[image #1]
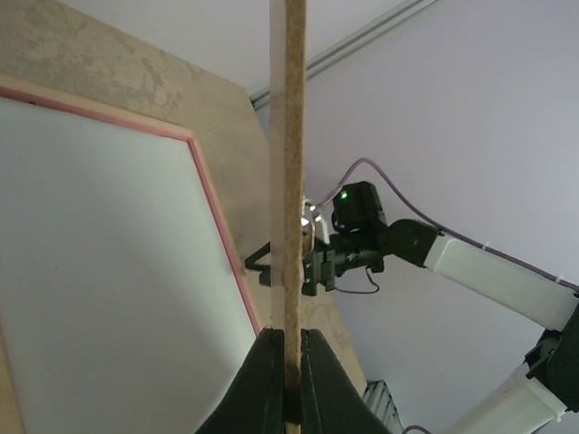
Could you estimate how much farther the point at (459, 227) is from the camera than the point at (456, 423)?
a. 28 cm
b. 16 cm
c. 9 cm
a
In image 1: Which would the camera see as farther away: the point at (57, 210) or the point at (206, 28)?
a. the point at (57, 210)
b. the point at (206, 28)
b
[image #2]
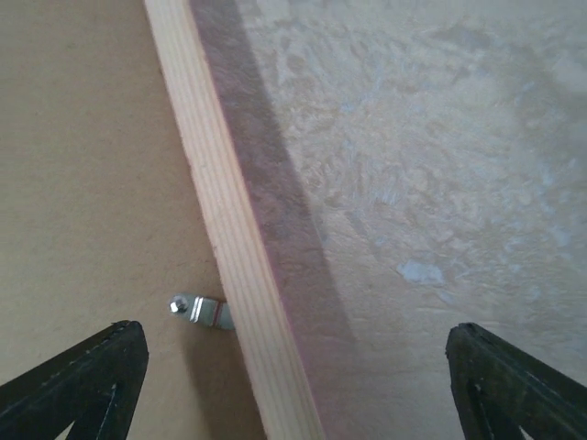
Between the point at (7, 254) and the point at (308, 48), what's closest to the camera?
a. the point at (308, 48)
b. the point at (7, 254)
b
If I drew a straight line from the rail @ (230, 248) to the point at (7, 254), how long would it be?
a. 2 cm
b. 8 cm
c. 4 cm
b
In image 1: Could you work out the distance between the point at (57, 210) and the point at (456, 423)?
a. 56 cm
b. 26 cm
a
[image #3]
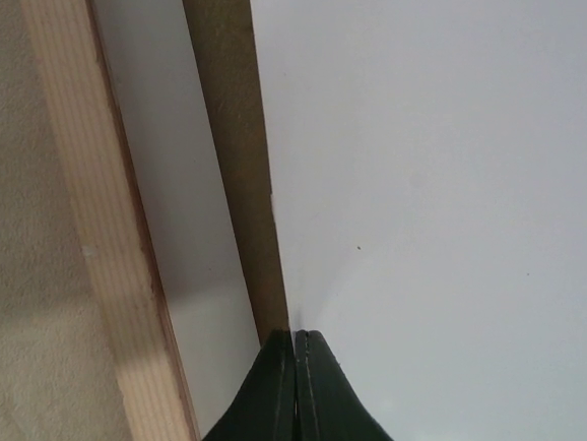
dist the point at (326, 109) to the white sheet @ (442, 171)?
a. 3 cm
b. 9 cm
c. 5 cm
c
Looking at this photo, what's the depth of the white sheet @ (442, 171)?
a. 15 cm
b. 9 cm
a
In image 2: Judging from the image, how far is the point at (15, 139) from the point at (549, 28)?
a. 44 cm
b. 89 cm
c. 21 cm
c
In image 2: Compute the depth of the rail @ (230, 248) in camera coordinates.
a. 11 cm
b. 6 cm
a
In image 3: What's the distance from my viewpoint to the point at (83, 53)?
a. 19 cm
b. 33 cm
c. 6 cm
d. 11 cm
d
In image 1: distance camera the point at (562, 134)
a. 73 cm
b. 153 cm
a
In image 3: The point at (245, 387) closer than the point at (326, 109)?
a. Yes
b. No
a
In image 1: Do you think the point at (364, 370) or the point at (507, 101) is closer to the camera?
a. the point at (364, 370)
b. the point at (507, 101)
b
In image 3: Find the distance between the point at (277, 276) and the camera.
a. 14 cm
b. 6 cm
a
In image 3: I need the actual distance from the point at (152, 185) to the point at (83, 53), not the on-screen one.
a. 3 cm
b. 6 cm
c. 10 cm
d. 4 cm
d
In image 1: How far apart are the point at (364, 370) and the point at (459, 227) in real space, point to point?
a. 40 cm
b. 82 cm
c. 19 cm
a
